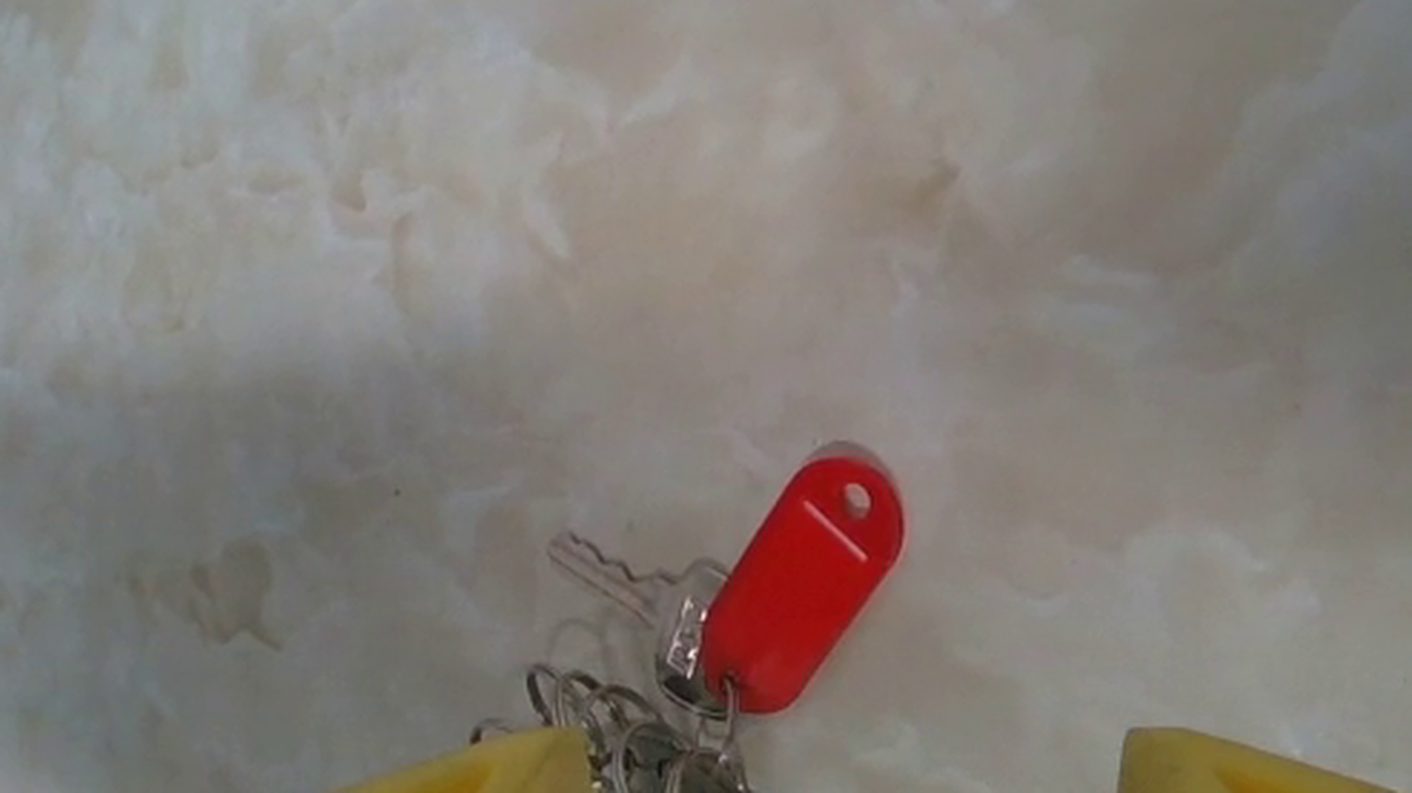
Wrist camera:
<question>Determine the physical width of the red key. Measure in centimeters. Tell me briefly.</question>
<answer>Just about 2.2 cm.</answer>
